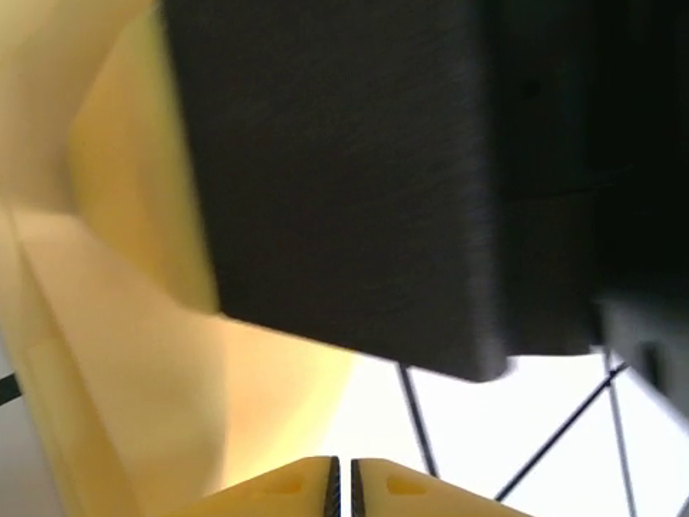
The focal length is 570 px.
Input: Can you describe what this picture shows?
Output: A blurry close-up shows a big dark block-like object in front of a pale yellow surface, with thin dark rods against a white background and yellow gripper tips at the bottom.
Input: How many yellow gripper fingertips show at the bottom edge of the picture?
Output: Two
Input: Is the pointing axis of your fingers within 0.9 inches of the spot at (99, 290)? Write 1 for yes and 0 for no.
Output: 0
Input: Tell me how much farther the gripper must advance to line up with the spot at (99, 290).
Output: About 0.8 inches.
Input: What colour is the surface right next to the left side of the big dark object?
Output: The surface next to its left side is yellow.
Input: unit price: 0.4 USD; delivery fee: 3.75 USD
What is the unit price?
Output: The unit price is 0.4 USD.
